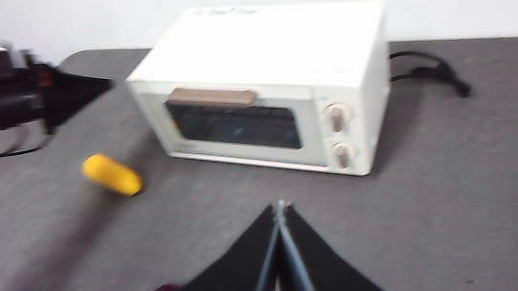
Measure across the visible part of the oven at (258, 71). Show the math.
Actual span ≈ 27.0 cm
Edge pixels: (256, 6), (262, 165)
Span in the image = sqrt((262 - 256)^2 + (165 - 6)^2) = 159 px
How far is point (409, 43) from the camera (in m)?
0.916
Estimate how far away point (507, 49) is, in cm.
83.4
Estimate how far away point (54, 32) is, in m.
1.181
